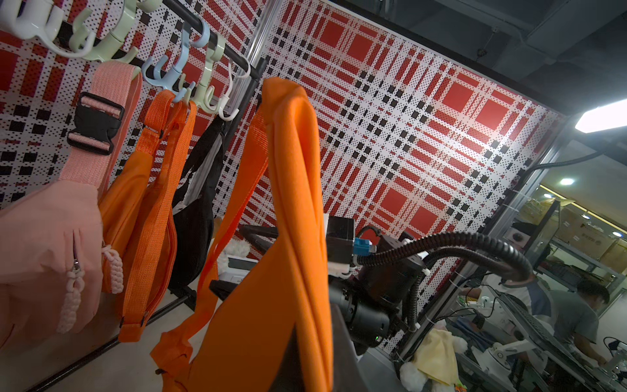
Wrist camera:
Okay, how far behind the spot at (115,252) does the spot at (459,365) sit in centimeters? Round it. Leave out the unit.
76
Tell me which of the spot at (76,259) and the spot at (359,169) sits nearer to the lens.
spot at (76,259)
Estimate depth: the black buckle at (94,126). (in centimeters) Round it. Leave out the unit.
28
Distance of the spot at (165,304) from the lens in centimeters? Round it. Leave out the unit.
55
